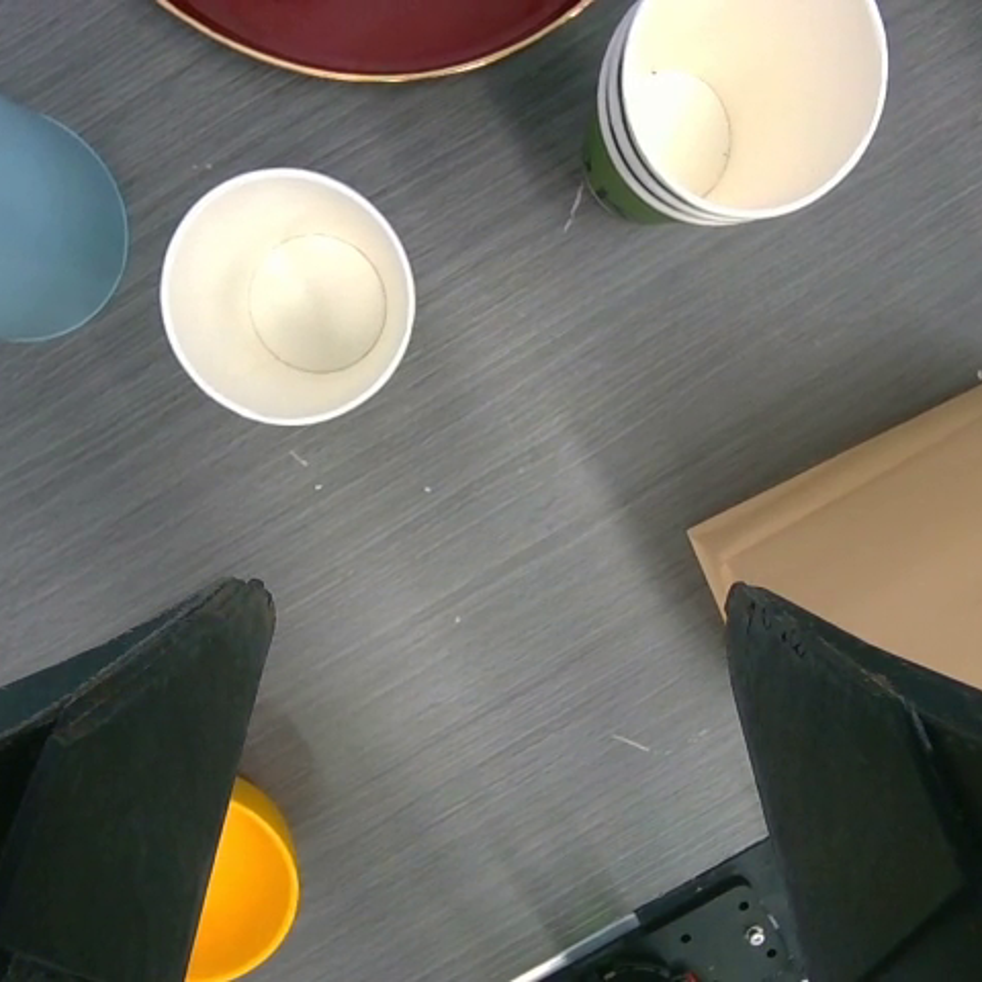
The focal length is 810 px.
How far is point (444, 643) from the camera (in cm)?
43.6
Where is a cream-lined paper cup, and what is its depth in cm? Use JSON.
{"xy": [289, 281], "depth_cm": 36.0}
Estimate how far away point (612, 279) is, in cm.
40.6
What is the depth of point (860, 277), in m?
0.42
